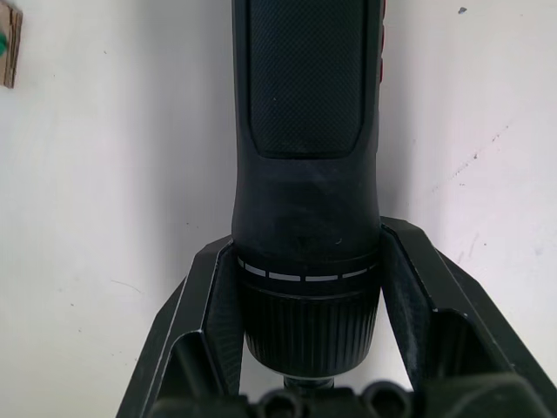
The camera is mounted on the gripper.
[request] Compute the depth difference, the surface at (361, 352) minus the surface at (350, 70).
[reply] The gap is 2.2 cm.
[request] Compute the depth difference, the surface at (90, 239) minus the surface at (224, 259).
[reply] The gap is 4.5 cm.
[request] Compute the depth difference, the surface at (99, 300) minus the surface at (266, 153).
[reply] The gap is 5.7 cm.
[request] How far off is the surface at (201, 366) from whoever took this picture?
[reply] Around 6.4 cm.
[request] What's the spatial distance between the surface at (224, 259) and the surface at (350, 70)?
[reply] Roughly 4.9 cm.
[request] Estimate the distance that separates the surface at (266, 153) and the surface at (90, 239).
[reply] Close to 8.6 cm.
